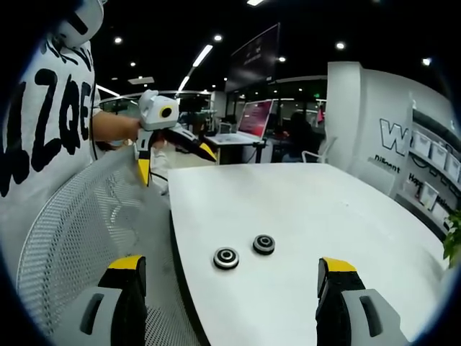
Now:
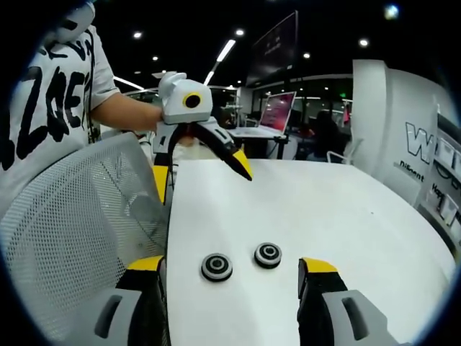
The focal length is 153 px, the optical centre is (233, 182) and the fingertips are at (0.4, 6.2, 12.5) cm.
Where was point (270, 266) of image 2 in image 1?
[267, 252]
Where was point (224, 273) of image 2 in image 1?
[233, 262]
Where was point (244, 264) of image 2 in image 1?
[246, 253]
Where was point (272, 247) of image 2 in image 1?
[267, 238]
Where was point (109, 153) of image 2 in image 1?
[118, 166]
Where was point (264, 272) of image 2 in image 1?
[263, 258]
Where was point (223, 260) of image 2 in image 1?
[231, 252]
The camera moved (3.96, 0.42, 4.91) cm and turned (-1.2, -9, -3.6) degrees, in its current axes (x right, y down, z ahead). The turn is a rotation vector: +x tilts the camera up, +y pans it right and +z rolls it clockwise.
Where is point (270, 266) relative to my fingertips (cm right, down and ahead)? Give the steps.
Match in image 1: (267, 252)
Lens distortion: large, but it has little effect on this depth
Without the rotation = (267, 252) rotated by (1.2, 9, 3.6) degrees = (288, 254)
Shift in x = 288 − 270 = 18 px
Pixels from centre = 288 − 233 = 55 px
Depth = (focal length × move right − pixels from centre × move ahead) ÷ shift = (153 × 3.96 − 55 × 4.91) ÷ 18 = (605.88 − 270.05) ÷ 18 = 335.83 ÷ 18 = 18.7 cm
Right of the camera ≈ 5.3 cm
Down from the camera ≈ 11.7 cm
Offset = (right, down, depth) − fingertips = (5.3, 11.7, 18.7) − (0.4, 6.2, 12.5) = (4.9, 5.5, 6.2) cm
If I closed now, would that point be between the fingertips? no
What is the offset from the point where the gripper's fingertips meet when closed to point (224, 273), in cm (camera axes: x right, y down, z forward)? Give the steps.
Match in image 1: (233, 262)
Lens distortion: large, but it has little effect on this depth
Without the rotation = (233, 262) rotated by (1.2, 9, 3.6) degrees = (252, 259)
Shift in x = 252 − 224 = 28 px
Pixels from centre = 252 − 233 = 19 px
Depth = (focal length × move right − pixels from centre × move ahead) ÷ shift = (153 × 3.96 − 19 × 4.91) ÷ 28 = (605.88 − 93.29) ÷ 28 = 512.59 ÷ 28 = 18.3 cm
Right of the camera ≈ -1.2 cm
Down from the camera ≈ 12.5 cm
Offset = (right, down, depth) − fingertips = (-1.2, 12.5, 18.3) − (0.4, 6.2, 12.5) = (-1.6, 6.3, 5.8) cm
If I closed now, would that point be between the fingertips? no
